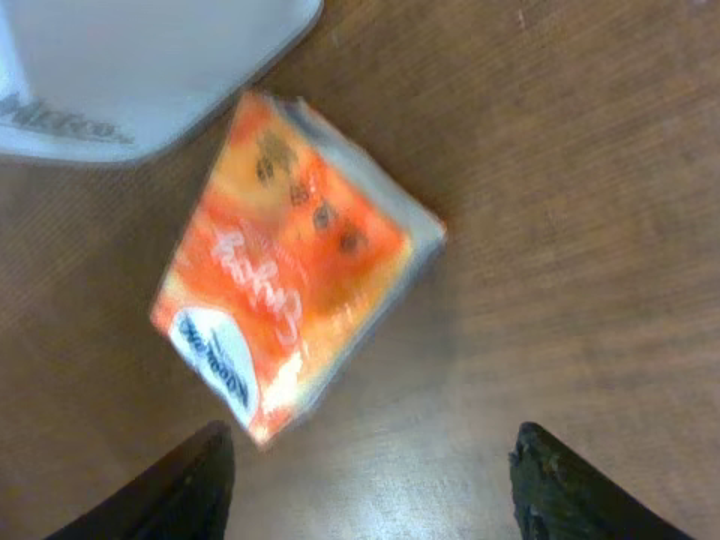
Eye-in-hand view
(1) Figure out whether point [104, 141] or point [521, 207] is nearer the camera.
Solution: Point [521, 207]
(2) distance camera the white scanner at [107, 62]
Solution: 10.6 centimeters
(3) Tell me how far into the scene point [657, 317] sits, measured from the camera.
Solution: 10.2 centimeters
